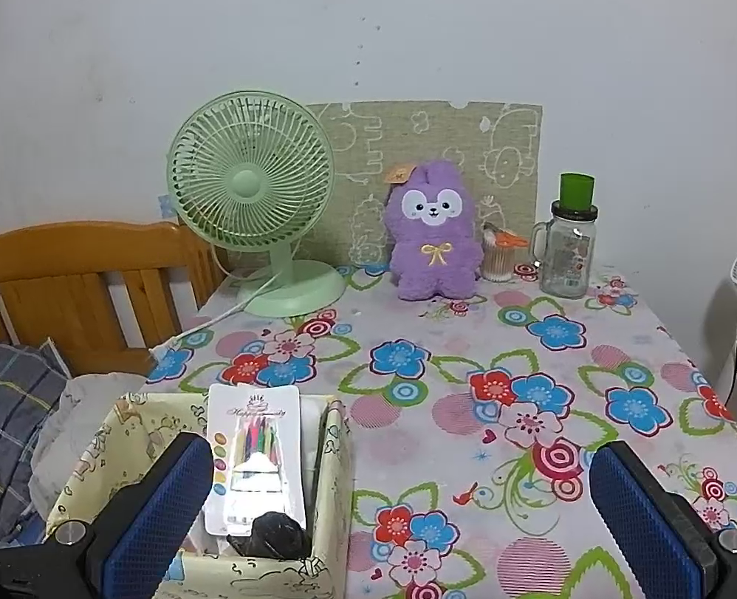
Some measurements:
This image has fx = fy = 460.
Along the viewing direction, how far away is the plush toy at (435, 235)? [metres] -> 0.657 m
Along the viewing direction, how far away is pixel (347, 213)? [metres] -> 0.777 m
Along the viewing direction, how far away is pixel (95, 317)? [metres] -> 0.881 m
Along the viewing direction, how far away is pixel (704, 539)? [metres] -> 0.059 m
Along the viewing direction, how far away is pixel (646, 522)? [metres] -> 0.072 m
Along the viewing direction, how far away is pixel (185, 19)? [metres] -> 0.627 m
